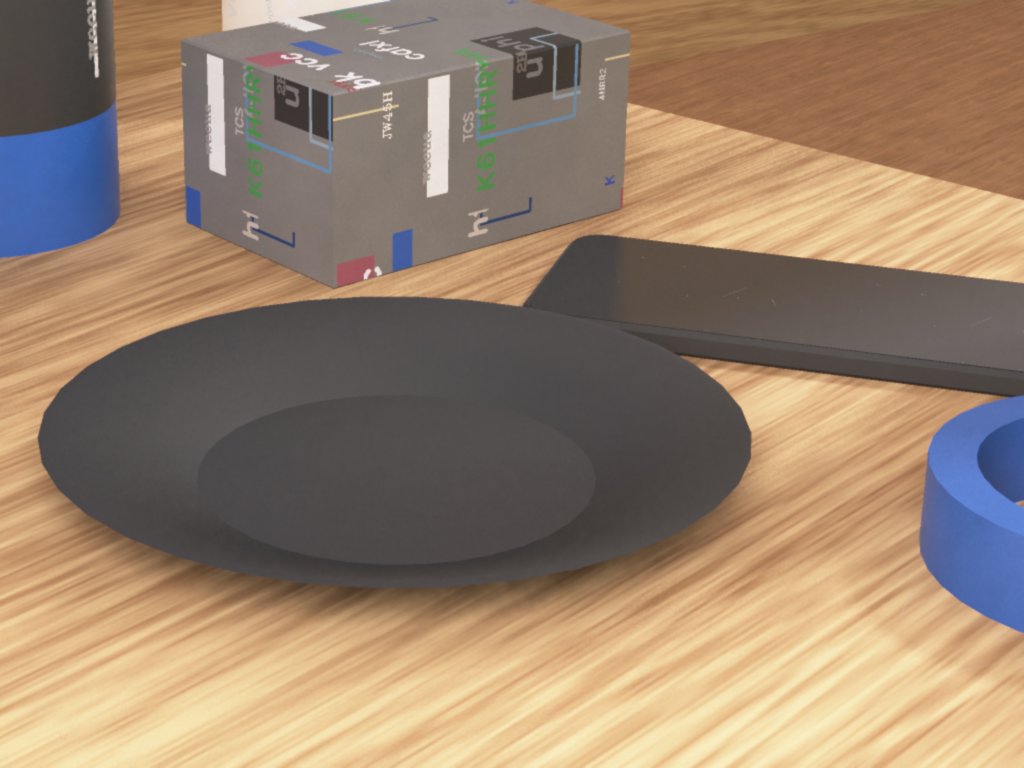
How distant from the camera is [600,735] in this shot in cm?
51.0

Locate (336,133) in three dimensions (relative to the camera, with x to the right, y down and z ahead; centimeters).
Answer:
(-5.3, -7.6, 73.1)

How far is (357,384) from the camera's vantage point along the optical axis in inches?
26.24

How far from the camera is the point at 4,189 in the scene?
2.496 ft

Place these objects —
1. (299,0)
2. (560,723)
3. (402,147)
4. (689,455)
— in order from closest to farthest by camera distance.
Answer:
(560,723)
(689,455)
(402,147)
(299,0)

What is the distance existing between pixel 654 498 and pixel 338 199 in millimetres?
193

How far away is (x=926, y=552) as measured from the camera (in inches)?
23.08

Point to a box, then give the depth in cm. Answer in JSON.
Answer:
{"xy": [402, 132], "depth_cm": 74.9}

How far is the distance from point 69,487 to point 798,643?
0.176 meters

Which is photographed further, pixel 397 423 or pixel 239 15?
pixel 239 15

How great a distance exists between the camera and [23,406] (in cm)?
66.1

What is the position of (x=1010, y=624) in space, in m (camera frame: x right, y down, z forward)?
(0.116, 0.056, 0.558)

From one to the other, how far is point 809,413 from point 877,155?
3362 mm

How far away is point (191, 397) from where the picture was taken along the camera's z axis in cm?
64.4

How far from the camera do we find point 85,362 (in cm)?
69.1

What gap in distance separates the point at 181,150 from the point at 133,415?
268mm

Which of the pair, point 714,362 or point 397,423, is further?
point 714,362

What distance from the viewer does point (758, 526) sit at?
604 mm
